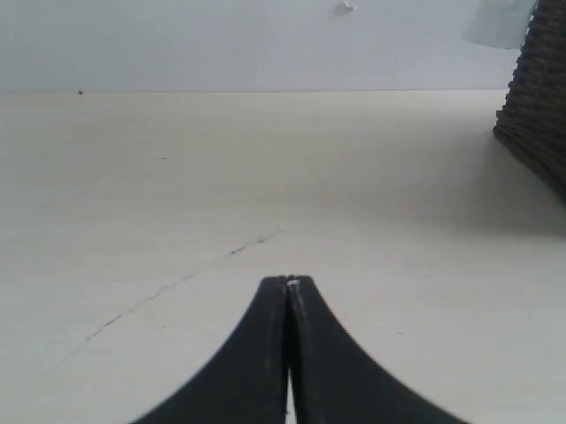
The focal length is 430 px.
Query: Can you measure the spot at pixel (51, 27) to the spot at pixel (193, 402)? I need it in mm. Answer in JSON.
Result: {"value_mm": 657}
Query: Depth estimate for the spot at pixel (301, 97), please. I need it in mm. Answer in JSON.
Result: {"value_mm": 651}
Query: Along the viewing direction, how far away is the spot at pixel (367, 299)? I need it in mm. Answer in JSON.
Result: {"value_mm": 338}
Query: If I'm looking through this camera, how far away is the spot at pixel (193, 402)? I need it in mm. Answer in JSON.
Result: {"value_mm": 64}
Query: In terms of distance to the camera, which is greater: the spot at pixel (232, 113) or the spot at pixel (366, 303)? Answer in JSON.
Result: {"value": "spot at pixel (232, 113)"}
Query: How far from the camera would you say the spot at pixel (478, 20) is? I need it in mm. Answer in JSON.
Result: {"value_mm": 395}
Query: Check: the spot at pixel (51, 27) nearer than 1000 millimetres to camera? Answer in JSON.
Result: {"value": true}
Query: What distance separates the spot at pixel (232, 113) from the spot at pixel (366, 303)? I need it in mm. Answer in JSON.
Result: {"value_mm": 355}
